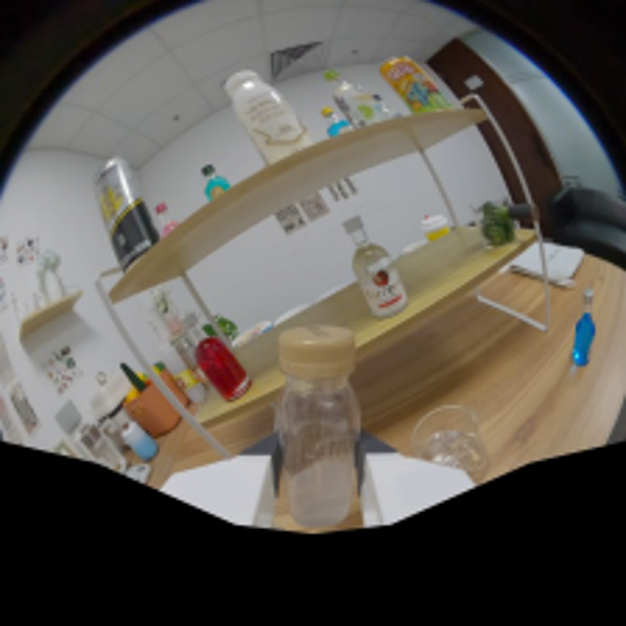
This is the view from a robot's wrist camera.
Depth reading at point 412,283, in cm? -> 27.0
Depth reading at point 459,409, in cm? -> 18.2
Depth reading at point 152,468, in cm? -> 44.0
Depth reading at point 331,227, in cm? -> 193.0
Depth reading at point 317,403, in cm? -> 9.7
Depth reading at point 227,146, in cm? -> 164.4
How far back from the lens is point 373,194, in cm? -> 186.7
